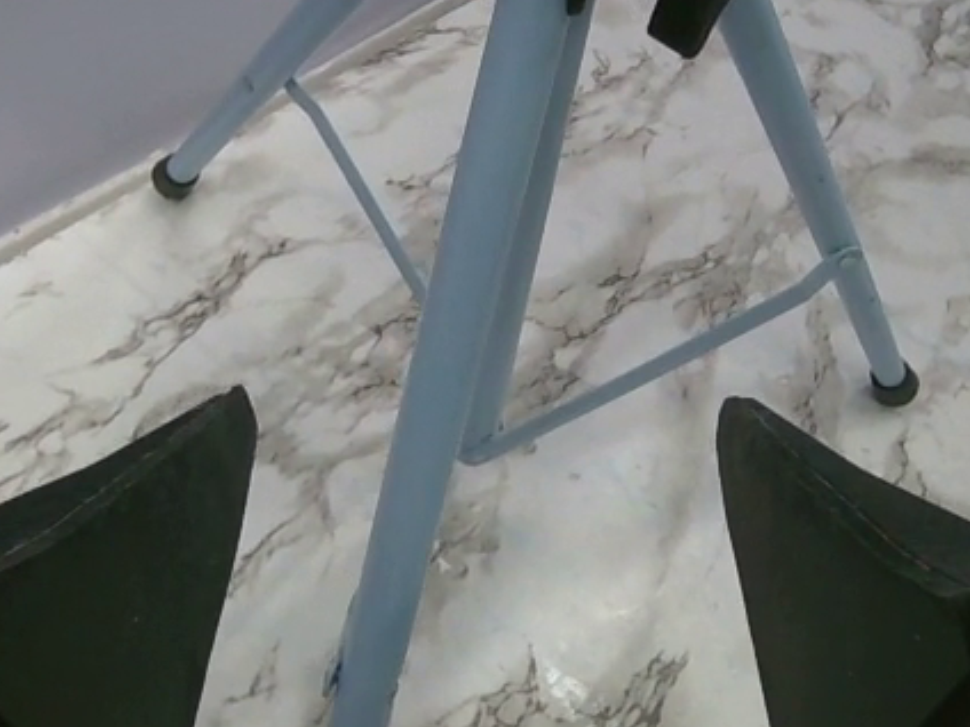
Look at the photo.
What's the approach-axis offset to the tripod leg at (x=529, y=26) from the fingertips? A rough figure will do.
0.05 m.

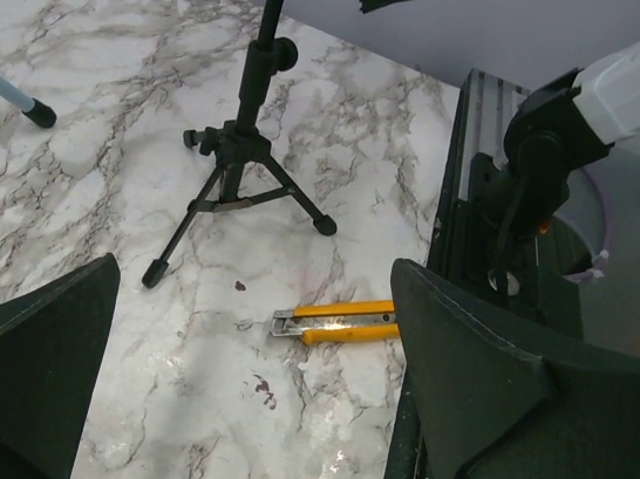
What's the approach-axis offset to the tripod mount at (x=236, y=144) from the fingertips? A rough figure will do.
0.17 m.

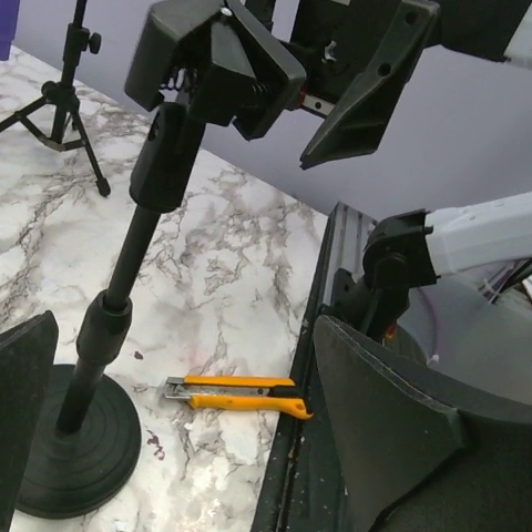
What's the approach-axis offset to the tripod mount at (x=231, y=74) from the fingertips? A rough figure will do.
0.04 m.

